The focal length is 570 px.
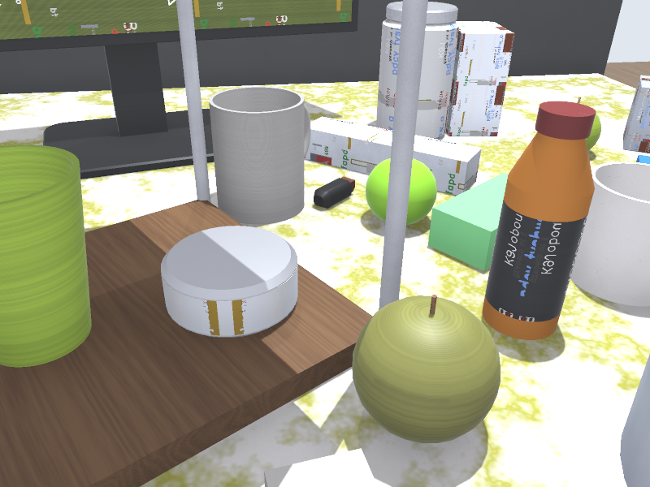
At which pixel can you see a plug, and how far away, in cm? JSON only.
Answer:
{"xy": [334, 192], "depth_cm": 52.9}

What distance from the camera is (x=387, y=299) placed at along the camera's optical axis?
33.8 centimetres

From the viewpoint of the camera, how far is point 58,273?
30.0 cm

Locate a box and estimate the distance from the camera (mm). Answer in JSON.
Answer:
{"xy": [376, 147], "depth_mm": 586}

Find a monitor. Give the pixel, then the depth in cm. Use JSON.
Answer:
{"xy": [140, 66], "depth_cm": 63.7}

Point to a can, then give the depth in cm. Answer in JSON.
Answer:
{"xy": [230, 281], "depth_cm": 33.3}

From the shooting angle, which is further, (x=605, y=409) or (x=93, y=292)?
(x=93, y=292)

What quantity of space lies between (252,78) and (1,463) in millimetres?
737

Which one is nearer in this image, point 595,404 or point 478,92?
point 595,404

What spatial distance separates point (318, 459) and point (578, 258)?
279mm

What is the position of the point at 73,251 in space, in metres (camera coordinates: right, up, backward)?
(-0.134, -0.004, -0.305)

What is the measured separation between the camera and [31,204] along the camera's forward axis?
0.270 meters

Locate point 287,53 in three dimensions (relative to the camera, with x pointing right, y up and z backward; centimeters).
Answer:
(-5.9, 29.8, -89.5)

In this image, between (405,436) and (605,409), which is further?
(605,409)

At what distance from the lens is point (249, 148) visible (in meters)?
0.470

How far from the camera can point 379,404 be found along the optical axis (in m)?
0.274

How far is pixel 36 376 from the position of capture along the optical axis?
312 mm

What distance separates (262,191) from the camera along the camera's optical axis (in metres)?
0.489

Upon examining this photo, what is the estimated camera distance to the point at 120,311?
0.364 meters

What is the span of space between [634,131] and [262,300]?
54.6cm

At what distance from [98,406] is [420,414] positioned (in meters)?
0.163
